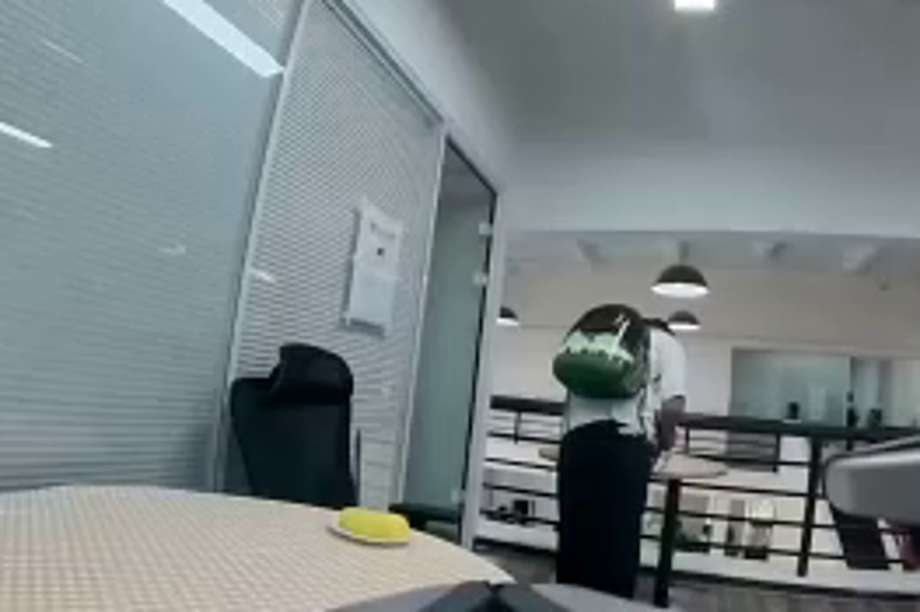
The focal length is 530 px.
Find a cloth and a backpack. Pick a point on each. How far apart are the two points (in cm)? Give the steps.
Cloth: at (599, 459), depth ≈ 191.2 cm
Backpack: at (599, 361), depth ≈ 191.6 cm
Gap across the image ≈ 36.7 cm
Depth gap = 191.6 - 191.2 = 0.4 cm
Total distance = √(gap across the image² + depth gap²) = √(36.7² + 0.4²) = 36.7 cm
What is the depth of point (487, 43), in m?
3.034
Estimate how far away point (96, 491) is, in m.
0.923
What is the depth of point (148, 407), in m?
1.191
